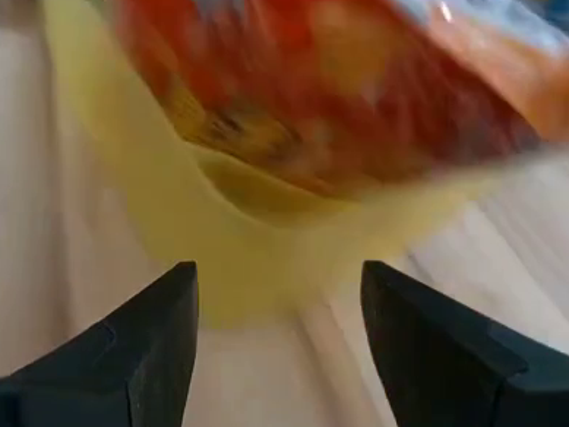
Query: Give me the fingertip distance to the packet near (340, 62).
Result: 0.050 m
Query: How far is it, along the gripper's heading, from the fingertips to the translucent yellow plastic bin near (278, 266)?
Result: 0.069 m
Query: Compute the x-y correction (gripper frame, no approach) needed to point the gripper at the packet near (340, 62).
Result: 0.012 m right and 0.047 m up
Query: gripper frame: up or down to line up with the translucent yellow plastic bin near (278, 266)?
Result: down
